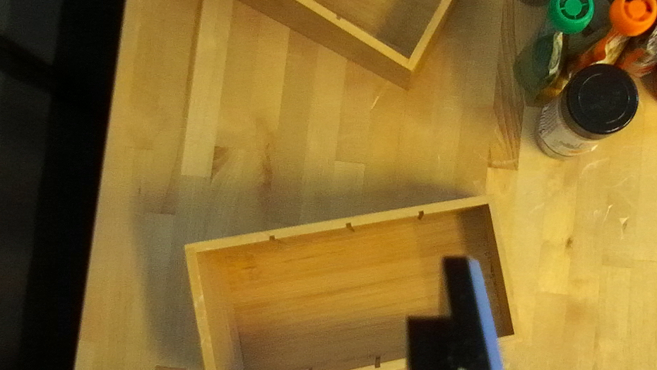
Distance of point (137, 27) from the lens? 72.2 cm
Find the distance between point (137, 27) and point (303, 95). 16.9 cm
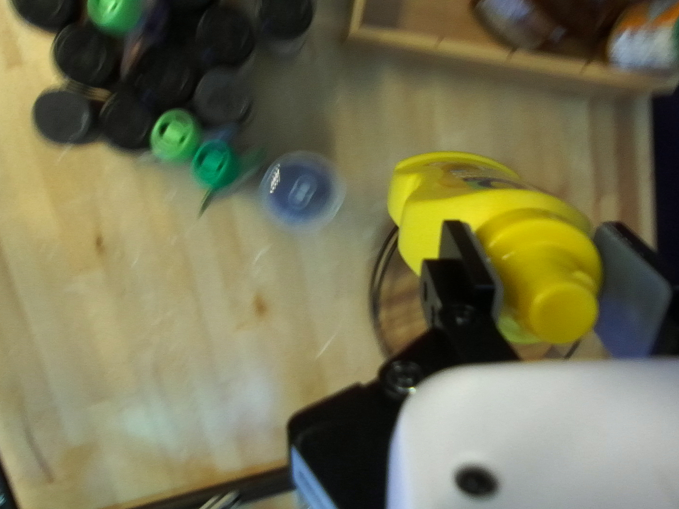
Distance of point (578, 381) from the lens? 7.7 cm
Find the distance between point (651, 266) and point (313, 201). 27.8 cm
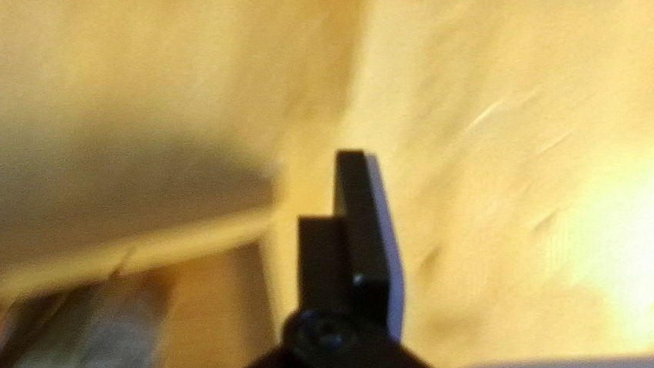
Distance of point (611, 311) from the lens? 41.9 cm
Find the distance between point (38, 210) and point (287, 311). 13.4 cm
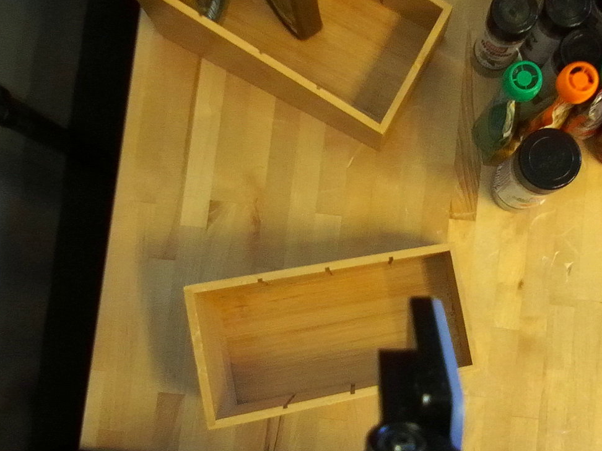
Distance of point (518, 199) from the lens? 62.0 cm
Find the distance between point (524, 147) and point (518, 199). 7.9 cm
